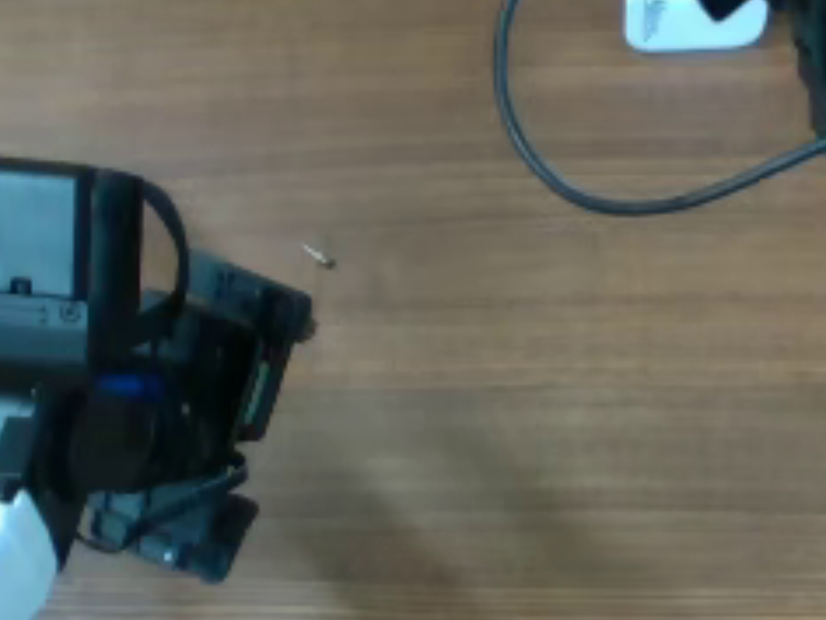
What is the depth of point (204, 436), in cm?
67.7
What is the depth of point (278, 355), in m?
0.70
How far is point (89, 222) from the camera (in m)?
0.59
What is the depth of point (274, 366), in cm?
69.7
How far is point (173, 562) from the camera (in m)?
0.73
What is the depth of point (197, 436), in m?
0.67
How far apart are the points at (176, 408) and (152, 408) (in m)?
0.02
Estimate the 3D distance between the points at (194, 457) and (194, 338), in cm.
5.5
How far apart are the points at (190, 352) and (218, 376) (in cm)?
1.7
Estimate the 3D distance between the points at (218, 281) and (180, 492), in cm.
9.5
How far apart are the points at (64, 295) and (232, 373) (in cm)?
12.1
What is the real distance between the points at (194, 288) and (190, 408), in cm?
8.1
